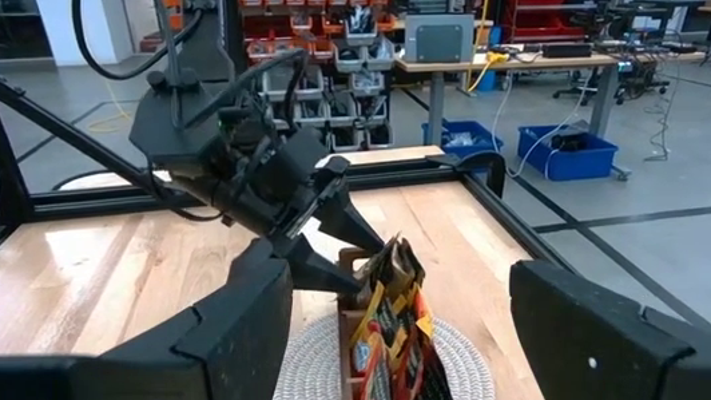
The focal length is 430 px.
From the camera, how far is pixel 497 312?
0.468 metres

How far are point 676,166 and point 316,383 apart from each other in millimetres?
3149

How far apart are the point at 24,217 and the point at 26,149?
3.120 metres

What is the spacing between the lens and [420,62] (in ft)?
7.184

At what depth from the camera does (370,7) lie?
207.4 centimetres

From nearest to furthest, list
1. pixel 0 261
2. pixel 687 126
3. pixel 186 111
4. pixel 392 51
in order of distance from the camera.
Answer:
pixel 186 111 → pixel 0 261 → pixel 392 51 → pixel 687 126

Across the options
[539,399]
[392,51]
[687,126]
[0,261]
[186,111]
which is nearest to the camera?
[186,111]

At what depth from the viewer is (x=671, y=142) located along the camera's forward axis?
3.096m

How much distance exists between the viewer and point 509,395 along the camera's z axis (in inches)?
14.73

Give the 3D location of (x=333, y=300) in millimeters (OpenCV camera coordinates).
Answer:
(-25, 113, 492)

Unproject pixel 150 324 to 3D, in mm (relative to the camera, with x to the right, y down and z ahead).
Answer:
(-222, 134, 469)

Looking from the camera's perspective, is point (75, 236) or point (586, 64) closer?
point (75, 236)

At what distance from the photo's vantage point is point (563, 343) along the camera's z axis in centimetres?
8.2

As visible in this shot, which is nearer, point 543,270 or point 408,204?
point 543,270

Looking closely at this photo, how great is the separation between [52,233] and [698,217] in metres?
2.648

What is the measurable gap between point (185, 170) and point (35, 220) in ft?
1.669

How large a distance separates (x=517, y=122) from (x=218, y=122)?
3403 millimetres

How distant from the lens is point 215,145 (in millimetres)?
316

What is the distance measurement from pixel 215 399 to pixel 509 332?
43.2cm

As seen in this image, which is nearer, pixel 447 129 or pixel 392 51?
pixel 392 51

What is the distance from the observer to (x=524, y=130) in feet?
9.379

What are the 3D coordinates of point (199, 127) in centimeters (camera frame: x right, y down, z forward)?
(-11.2, -5.2, 31.1)

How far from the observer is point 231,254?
1.912 feet
